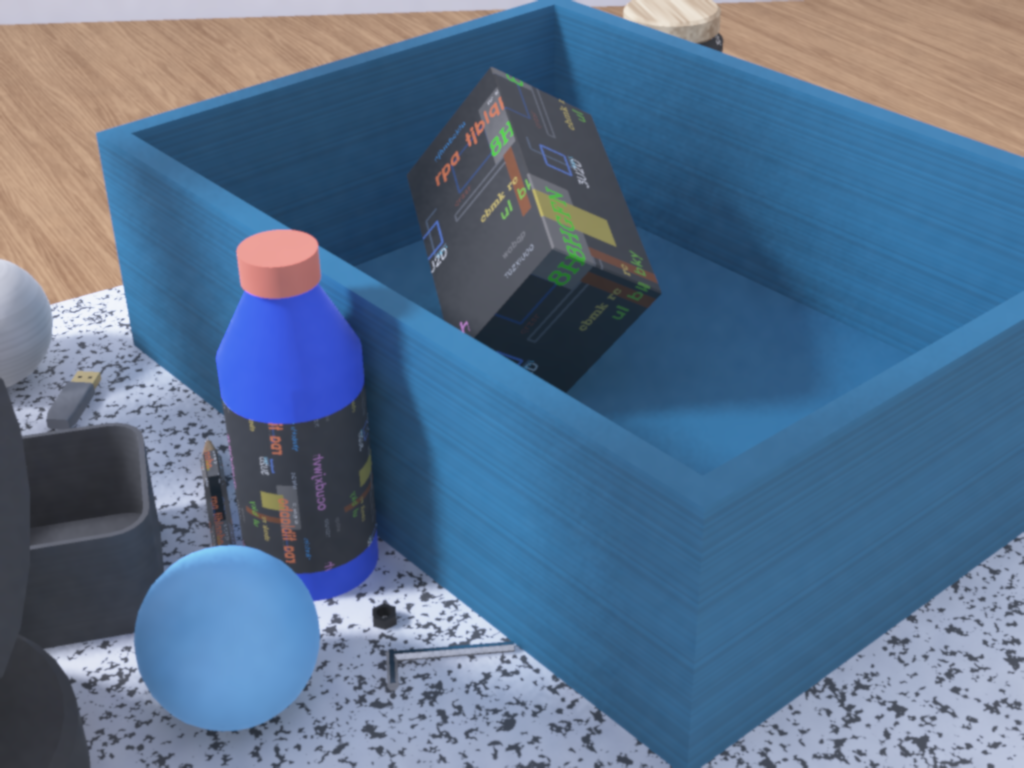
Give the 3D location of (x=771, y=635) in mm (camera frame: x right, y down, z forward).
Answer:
(92, 89, 529)

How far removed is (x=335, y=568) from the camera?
1.993 feet

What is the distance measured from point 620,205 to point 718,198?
12.7cm

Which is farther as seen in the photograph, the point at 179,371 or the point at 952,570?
the point at 179,371

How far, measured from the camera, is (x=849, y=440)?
0.509 m

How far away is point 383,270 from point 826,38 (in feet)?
9.281

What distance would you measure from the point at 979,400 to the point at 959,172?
173 millimetres

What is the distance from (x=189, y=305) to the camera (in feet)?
2.337

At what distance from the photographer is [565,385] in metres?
0.716

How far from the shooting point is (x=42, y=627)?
0.586 m

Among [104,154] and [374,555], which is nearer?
[374,555]

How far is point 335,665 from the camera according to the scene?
1.906 ft

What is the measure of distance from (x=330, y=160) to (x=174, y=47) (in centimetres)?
283.6

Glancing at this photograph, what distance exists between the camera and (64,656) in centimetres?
58.8

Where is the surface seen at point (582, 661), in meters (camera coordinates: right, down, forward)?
(0.026, 0.103, 0.555)

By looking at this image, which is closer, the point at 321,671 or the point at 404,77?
the point at 321,671

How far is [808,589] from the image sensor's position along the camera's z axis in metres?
0.533

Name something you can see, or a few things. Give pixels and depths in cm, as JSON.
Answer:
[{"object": "pencil", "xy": [216, 497], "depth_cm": 65.8}, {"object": "ball", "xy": [227, 638], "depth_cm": 51.4}]
